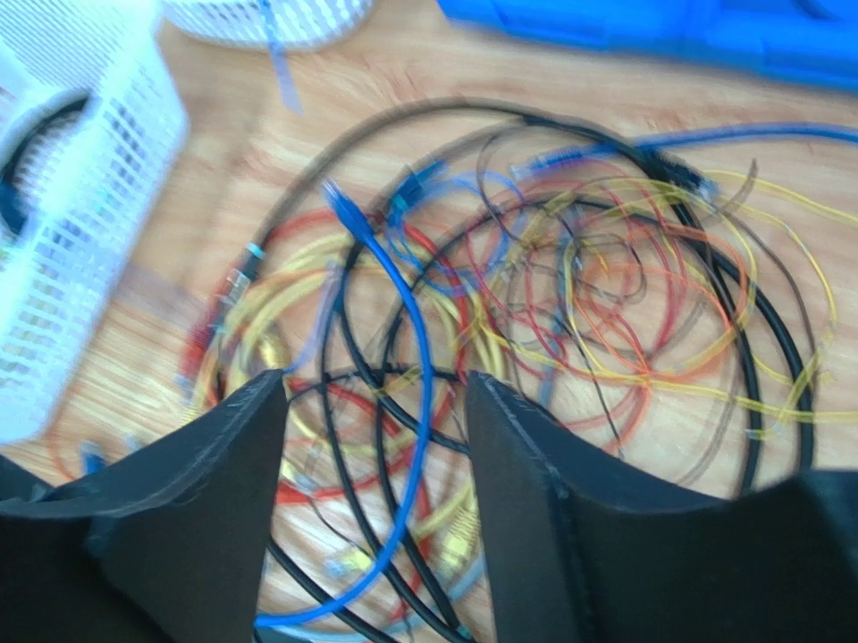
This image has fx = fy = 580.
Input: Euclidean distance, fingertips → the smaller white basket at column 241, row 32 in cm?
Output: 38.9cm
